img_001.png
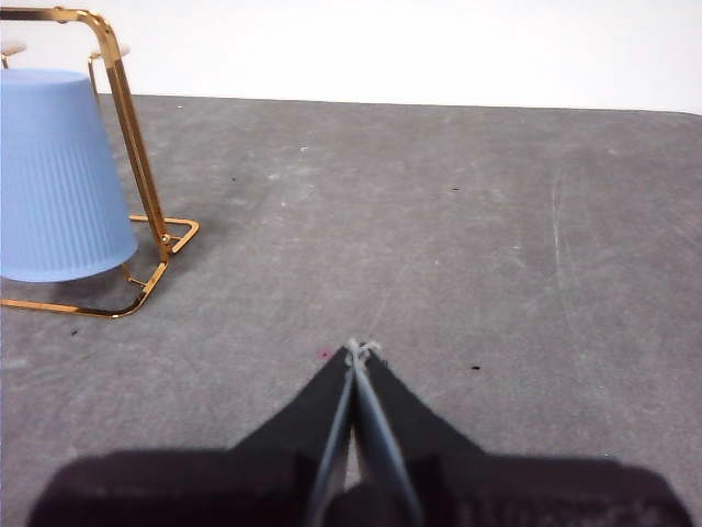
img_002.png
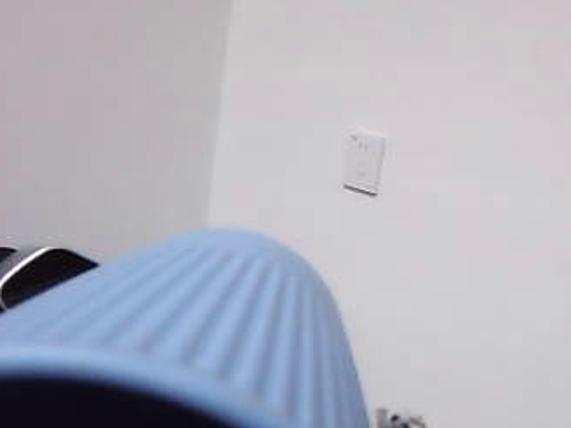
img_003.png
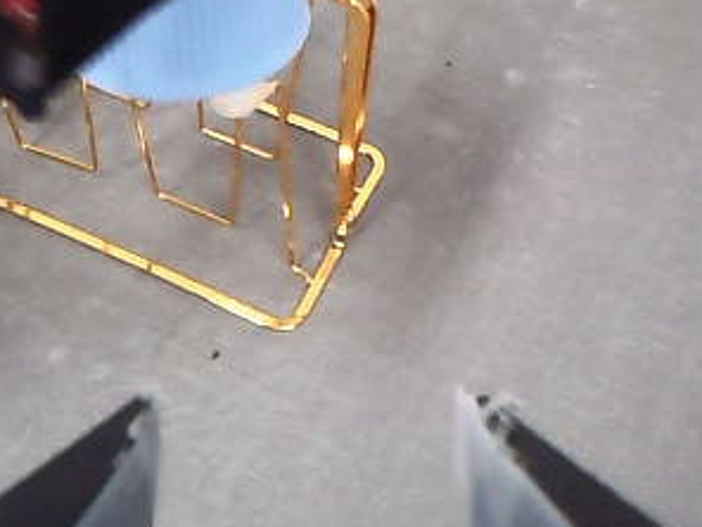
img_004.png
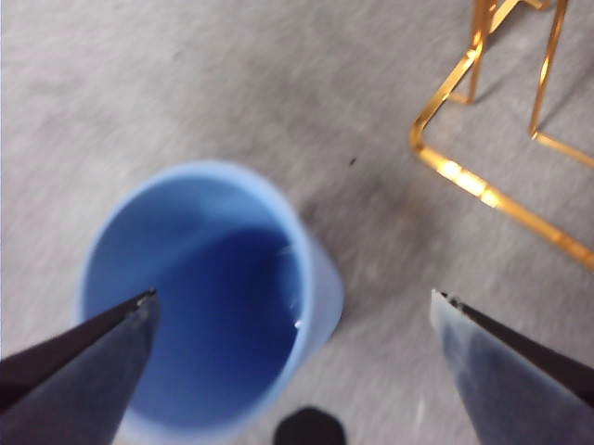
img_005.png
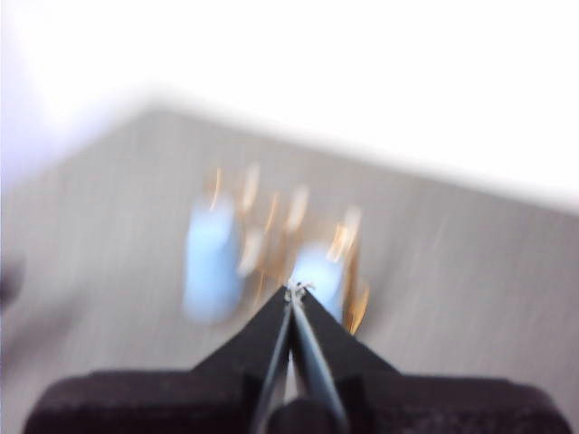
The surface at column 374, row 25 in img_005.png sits 74 cm from the camera.
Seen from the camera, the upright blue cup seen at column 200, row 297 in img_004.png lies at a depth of 19 cm.
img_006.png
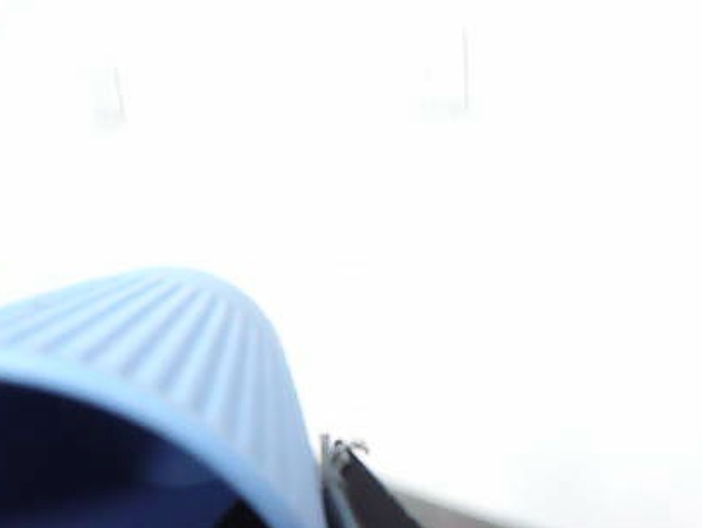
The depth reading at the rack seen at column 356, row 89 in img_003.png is 45 cm.
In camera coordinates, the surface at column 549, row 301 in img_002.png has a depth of 89 cm.
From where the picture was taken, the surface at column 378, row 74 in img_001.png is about 71 cm away.
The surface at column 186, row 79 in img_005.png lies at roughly 106 cm from the camera.
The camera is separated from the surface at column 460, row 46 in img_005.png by 69 cm.
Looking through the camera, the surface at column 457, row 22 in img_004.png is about 23 cm away.
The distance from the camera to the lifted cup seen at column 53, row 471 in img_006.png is 18 cm.
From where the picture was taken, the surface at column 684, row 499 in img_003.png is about 49 cm away.
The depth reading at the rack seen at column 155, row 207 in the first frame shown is 35 cm.
